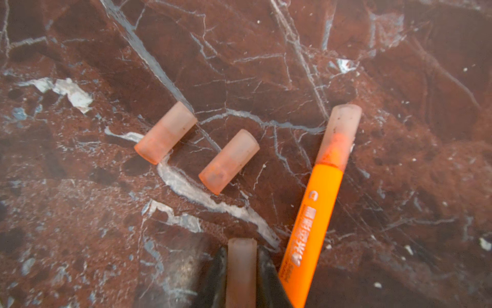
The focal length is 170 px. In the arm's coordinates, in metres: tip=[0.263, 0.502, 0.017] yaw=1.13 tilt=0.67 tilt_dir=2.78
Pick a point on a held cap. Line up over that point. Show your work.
Held cap: at (241, 258)
Going straight down, the gripper lands at: (237, 254)
Gap right in the picture: about 0.003 m
Gap up in the picture: about -0.001 m
Picture right, in the arm's axes = (cos(yaw), sin(yaw)) = (cos(1.13), sin(1.13)) = (0.427, 0.904)
Picture up, in the arm's axes = (-sin(yaw), cos(yaw)) = (-0.904, 0.427)
Move = gap right * picture right + gap up * picture up = 0.003 * (0.427, 0.904) + (-0.001) * (-0.904, 0.427) = (0.002, 0.002) m
Target = tip + move = (0.263, 0.502) + (0.002, 0.002) = (0.265, 0.504) m
Length of the move = sqrt(0.002^2 + 0.002^2) = 0.003 m
Lined up already (within 0.02 m)? 0.003 < 0.02, so yes
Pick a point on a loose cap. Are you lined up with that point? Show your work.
Loose cap: at (165, 133)
Going straight down, the gripper lands at: (237, 254)
Gap right in the picture: about -0.039 m
Gap up in the picture: about 0.061 m
Picture right, in the arm's axes = (cos(yaw), sin(yaw)) = (cos(1.13), sin(1.13)) = (0.427, 0.904)
Picture up, in the arm's axes = (-sin(yaw), cos(yaw)) = (-0.904, 0.427)
Move = gap right * picture right + gap up * picture up = -0.039 * (0.427, 0.904) + 0.061 * (-0.904, 0.427) = (-0.072, -0.009) m
Target = tip + move = (0.263, 0.502) + (-0.072, -0.009) = (0.191, 0.493) m
Length of the move = sqrt((-0.072)^2 + (-0.009)^2) = 0.073 m
Lined up (within 0.02 m)? 0.073 >= 0.02, so no
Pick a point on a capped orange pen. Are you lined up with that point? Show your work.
Capped orange pen: at (319, 213)
Going straight down, the gripper lands at: (237, 254)
Gap right in the picture: about 0.043 m
Gap up in the picture: about 0.020 m
Picture right, in the arm's axes = (cos(yaw), sin(yaw)) = (cos(1.13), sin(1.13)) = (0.427, 0.904)
Picture up, in the arm's axes = (-sin(yaw), cos(yaw)) = (-0.904, 0.427)
Move = gap right * picture right + gap up * picture up = 0.043 * (0.427, 0.904) + 0.020 * (-0.904, 0.427) = (0.000, 0.047) m
Target = tip + move = (0.263, 0.502) + (0.000, 0.047) = (0.263, 0.549) m
Length of the move = sqrt(0.000^2 + 0.047^2) = 0.047 m
Lined up (within 0.02 m)? 0.047 >= 0.02, so no
